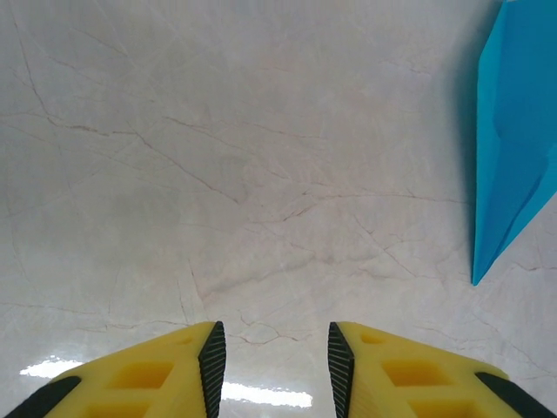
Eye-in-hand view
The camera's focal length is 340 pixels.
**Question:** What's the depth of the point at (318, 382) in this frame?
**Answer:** It's roughly 19.5 cm from the lens.

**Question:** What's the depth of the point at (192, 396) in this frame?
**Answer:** It's roughly 6.2 cm from the lens.

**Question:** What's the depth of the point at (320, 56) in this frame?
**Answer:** It's roughly 19.4 cm from the lens.

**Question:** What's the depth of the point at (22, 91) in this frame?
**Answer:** It's roughly 14.6 cm from the lens.

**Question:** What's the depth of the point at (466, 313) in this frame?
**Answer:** It's roughly 23.3 cm from the lens.

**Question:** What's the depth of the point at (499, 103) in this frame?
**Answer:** It's roughly 23.0 cm from the lens.

